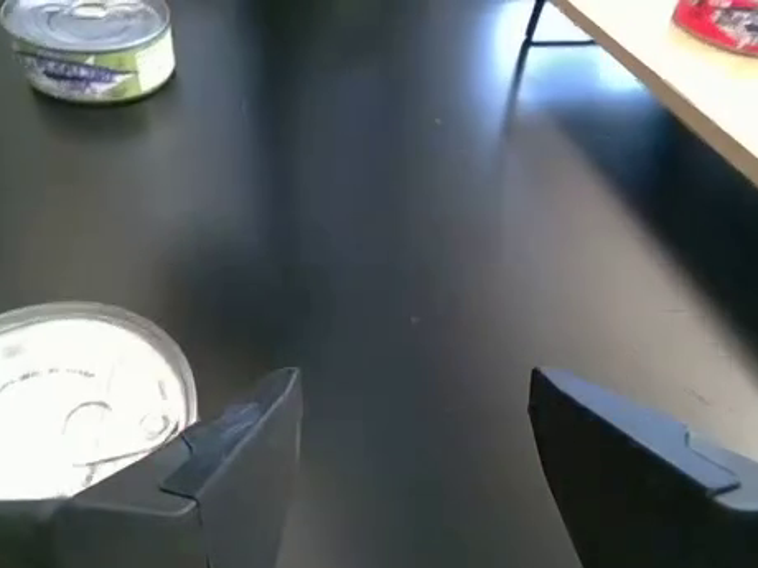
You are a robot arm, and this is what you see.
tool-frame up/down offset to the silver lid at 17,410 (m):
0.03 down
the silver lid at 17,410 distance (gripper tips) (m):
0.12
